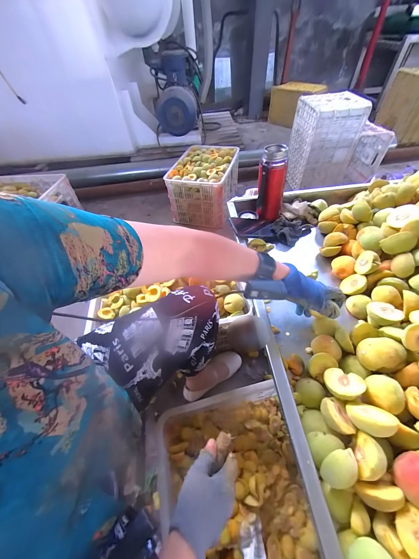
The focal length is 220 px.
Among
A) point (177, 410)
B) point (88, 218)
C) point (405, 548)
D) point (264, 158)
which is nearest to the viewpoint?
point (88, 218)

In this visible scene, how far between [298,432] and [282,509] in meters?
0.301

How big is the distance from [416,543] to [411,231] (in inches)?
19.52

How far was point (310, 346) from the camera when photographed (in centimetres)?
45.4

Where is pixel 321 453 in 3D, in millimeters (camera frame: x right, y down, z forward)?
(164, 254, 318)

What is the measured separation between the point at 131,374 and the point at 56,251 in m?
0.318

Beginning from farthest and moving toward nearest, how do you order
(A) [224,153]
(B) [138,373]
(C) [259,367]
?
1. (A) [224,153]
2. (C) [259,367]
3. (B) [138,373]

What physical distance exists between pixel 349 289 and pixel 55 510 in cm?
60.4

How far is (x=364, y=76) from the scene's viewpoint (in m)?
1.929

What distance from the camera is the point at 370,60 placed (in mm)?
1831

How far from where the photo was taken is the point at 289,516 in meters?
0.471

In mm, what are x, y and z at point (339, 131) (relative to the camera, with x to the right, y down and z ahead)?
(688, -785, 1151)

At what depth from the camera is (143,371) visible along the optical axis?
43.0 centimetres

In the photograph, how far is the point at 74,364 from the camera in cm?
21.3

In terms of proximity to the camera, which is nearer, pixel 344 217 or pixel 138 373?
pixel 138 373

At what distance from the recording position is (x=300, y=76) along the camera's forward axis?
80.49 inches

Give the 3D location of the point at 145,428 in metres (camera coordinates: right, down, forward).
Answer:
(-0.210, 0.487, 0.711)

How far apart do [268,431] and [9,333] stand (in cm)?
62.0

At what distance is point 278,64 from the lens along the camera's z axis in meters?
1.879

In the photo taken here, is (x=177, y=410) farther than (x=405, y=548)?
Yes

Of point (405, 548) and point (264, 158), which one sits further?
point (264, 158)

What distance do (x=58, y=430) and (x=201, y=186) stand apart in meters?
1.160

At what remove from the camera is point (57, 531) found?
0.656 feet
